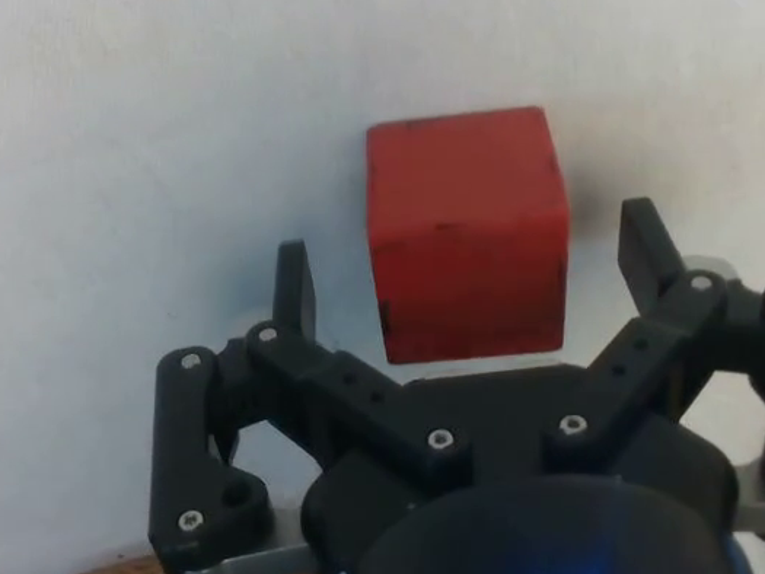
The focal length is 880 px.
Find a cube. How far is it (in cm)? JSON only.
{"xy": [468, 251], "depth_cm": 20.8}
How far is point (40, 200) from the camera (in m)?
0.268
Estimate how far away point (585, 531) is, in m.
0.111
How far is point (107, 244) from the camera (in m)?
0.280
